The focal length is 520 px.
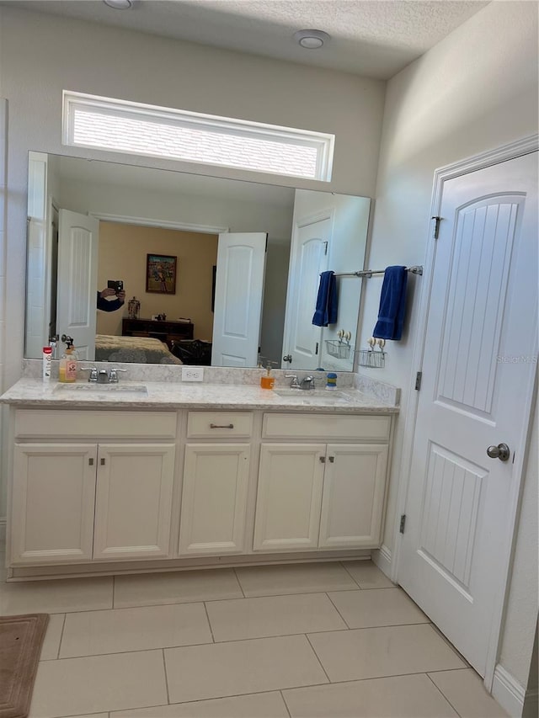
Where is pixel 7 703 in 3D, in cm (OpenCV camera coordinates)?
(-89, 117, 178)

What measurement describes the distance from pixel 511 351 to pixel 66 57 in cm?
255

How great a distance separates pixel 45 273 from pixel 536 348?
2.36 metres

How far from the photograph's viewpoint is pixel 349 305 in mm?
3238

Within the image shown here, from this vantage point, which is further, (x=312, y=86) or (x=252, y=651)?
(x=312, y=86)

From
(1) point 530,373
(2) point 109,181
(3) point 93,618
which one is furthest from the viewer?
(2) point 109,181

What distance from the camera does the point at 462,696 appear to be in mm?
1996

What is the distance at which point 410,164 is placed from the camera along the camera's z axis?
9.23ft

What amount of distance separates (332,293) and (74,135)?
5.54ft

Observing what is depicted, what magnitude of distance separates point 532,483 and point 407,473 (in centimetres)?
89

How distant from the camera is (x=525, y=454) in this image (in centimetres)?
190

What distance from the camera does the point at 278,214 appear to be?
3.07 m

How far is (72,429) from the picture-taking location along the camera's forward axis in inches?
94.9

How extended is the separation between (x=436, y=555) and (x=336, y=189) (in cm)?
209

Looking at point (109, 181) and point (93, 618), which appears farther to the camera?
point (109, 181)

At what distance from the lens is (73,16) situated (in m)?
2.60

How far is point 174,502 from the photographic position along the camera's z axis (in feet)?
8.47

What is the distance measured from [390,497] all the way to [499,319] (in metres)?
1.24

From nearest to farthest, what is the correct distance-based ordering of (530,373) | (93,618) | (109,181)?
(530,373) → (93,618) → (109,181)

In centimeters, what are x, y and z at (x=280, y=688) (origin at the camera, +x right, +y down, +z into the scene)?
(4, 124, 196)

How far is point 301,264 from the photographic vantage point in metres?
3.18

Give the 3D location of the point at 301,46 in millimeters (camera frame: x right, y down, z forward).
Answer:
(170, -1635, 2734)

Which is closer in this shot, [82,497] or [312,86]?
[82,497]
